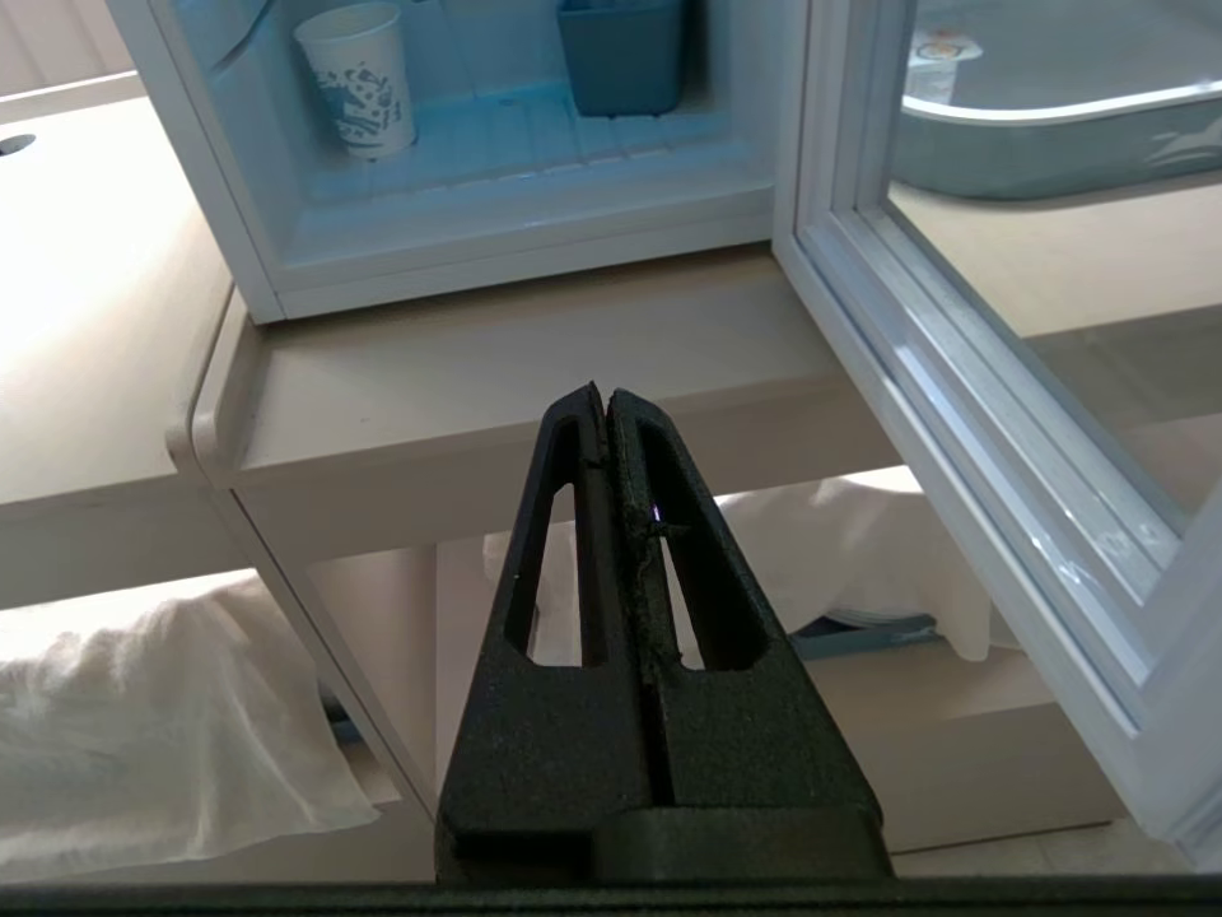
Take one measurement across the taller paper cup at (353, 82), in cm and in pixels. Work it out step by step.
Physical size ≈ 6.0 cm
Edges: (319, 87), (405, 75)
Size in pixels = √((405 − 319)² + (87 − 75)²) = 87 px
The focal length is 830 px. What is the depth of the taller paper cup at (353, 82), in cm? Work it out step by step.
Distance from the camera = focal length × physical size ÷ size in pixels = 830 × 6.0 ÷ 87 = 57.2 cm
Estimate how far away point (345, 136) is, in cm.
59.9
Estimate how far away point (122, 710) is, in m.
0.81
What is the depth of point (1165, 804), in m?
0.24
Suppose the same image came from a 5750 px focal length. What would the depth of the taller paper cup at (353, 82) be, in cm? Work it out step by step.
Distance from the camera = focal length × physical size ÷ size in pixels = 5750 × 6.0 ÷ 87 = 396.6 cm
